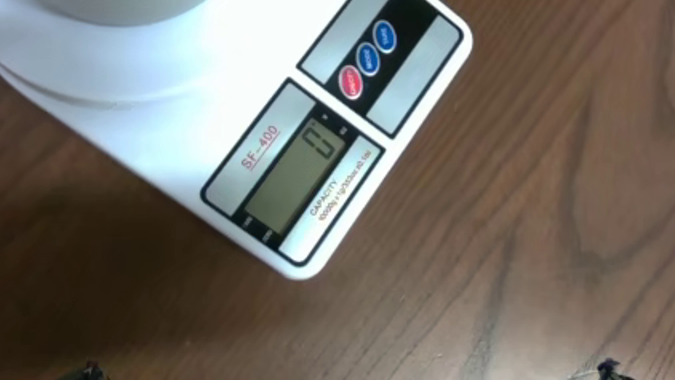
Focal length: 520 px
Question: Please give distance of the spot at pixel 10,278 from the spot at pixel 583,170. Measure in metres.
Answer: 0.279 metres.

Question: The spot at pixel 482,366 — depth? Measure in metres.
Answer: 0.240 metres.

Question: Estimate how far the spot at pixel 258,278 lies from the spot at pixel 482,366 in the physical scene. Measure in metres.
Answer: 0.114 metres.

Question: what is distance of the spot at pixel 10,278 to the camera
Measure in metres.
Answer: 0.233 metres.

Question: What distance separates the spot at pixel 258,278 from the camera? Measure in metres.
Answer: 0.241 metres.

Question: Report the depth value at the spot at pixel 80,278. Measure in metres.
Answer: 0.235 metres.

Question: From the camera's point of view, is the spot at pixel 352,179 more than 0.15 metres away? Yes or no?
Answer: Yes.

